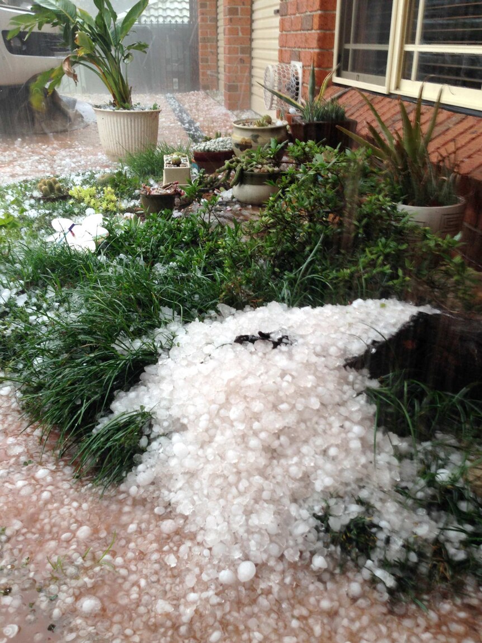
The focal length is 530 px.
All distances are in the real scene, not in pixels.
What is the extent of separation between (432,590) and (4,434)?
1665 mm

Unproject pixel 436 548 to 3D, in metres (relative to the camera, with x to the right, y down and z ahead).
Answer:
(0.56, 0.65, 1.50)

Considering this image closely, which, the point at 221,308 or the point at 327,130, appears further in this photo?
the point at 327,130

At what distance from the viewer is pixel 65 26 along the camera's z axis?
514 cm

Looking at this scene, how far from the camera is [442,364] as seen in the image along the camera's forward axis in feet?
6.23

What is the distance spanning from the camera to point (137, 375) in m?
2.25

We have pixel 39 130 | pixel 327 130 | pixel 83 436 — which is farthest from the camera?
pixel 39 130

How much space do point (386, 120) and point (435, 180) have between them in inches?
37.6

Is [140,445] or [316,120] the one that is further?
[316,120]

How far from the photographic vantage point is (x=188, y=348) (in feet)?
7.29

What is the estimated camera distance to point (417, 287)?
7.07 feet

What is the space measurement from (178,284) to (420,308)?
1.19m

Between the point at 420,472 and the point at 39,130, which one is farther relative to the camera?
the point at 39,130

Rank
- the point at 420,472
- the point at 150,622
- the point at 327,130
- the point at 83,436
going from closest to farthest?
the point at 150,622, the point at 420,472, the point at 83,436, the point at 327,130

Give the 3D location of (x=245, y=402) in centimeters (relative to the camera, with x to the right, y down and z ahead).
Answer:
(2, 29, 191)

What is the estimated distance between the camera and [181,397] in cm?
203

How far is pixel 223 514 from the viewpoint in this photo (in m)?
1.68

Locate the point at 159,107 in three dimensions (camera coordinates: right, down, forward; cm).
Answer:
(-87, -229, 565)

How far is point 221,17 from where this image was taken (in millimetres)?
7090

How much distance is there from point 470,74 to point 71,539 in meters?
2.81

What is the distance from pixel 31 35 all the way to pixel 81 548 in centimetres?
473

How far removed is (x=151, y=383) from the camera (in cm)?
216

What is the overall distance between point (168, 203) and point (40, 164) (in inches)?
81.4
